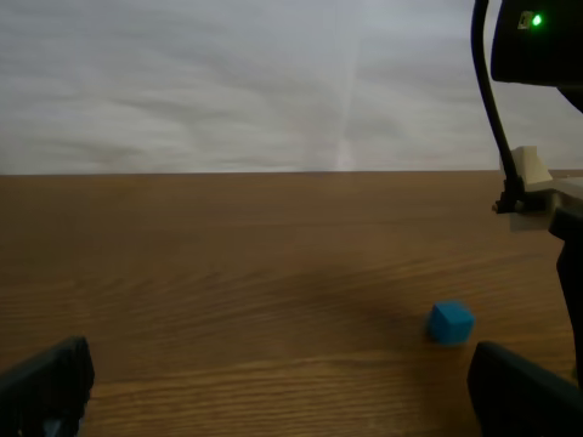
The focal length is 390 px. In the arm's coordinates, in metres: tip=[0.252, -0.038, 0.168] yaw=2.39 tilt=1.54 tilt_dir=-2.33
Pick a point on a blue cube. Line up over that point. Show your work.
Blue cube: at (448, 322)
Spot straight below the gripper: below the image
Gap right in the image ~ 0.157 m
Gap up in the image ~ 0.193 m
Image right, in the arm's axes = (cos(yaw), sin(yaw)) = (cos(2.39), sin(2.39)) = (-0.731, 0.683)
Image up, in the arm's axes = (-sin(yaw), cos(yaw)) = (-0.683, -0.731)
Move = gap right * image right + gap up * image up = 0.157 * (-0.731, 0.683) + 0.193 * (-0.683, -0.731) = (-0.247, -0.034) m
Target = tip + move = (0.252, -0.038) + (-0.247, -0.034) = (0.005, -0.072) m
Length of the move = sqrt((-0.247)**2 + (-0.034)**2) = 0.249 m
Lined up to begin with (within 0.02 m)? 0.249 >= 0.02, so no
